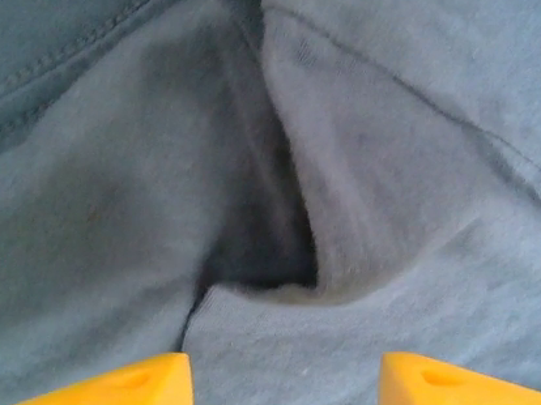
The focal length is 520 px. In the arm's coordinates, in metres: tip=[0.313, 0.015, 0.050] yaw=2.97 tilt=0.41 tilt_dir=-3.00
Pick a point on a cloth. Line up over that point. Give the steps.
Cloth: pixel (412, 131)
Going straight down, the gripper lands at: (238, 305)
Error right in the picture ≈ 0.042 m
Error up in the picture ≈ 0.038 m
Picture right, in the arm's axes = (cos(yaw), sin(yaw)) = (cos(2.97), sin(2.97)) = (-0.985, 0.171)
Picture up, in the arm's axes = (-sin(yaw), cos(yaw)) = (-0.171, -0.985)
Move = error right × picture right + error up × picture up = 0.042 × (-0.985, 0.171) + 0.038 × (-0.171, -0.985) = (-0.048, -0.030) m
Goal = tip + move = (0.313, 0.015) + (-0.048, -0.030) = (0.265, -0.015) m
Length of the move = √((-0.048)² + (-0.030)²) = 0.057 m
Lined up before the move (within 0.02 m)? 0.057 ≥ 0.02, so no
